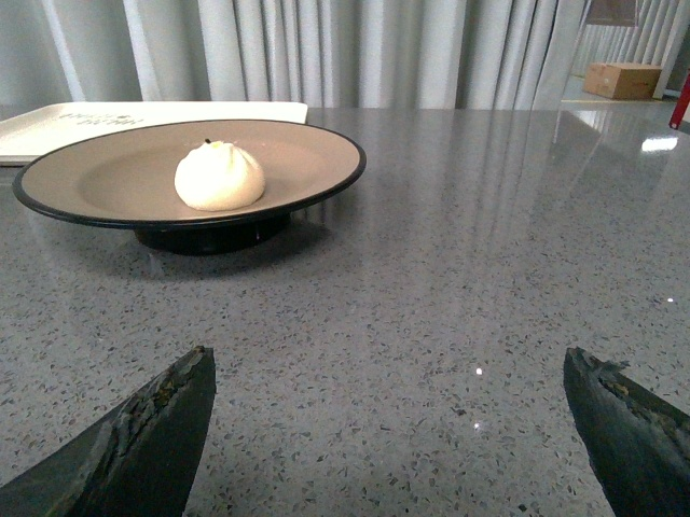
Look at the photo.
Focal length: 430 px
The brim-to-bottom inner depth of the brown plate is 1.3 inches.
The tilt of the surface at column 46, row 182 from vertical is 64 degrees.
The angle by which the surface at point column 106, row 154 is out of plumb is 58 degrees.
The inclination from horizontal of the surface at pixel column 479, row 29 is 87 degrees.
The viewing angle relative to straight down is 60 degrees.
